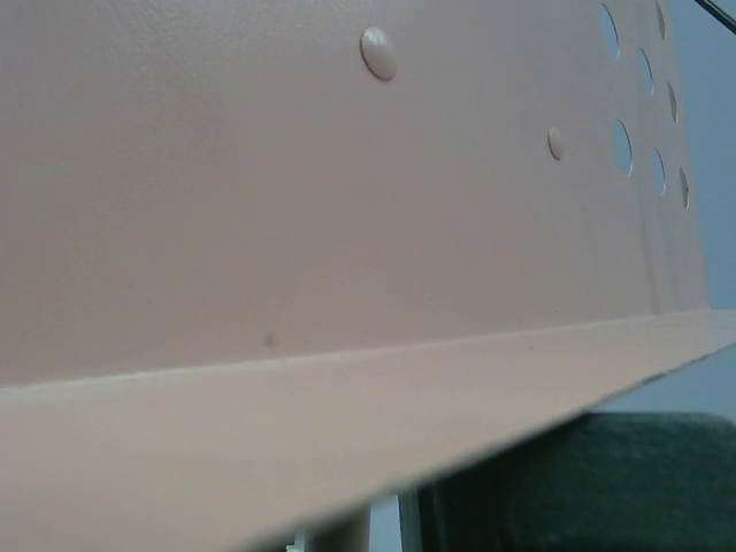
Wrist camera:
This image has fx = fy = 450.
[INFO] the point at (615, 473)-to-point at (478, 278) depth gap: 65 mm
[INFO] sensor-to-point at (423, 277) distance: 84 mm
[INFO] sensor-to-point at (414, 297) distance: 82 mm
[INFO] point-to-point distance the point at (414, 297)–the point at (615, 473): 53 mm
[INFO] the point at (453, 131) range from camera: 93 mm
[INFO] measured depth of the point at (579, 480): 30 mm
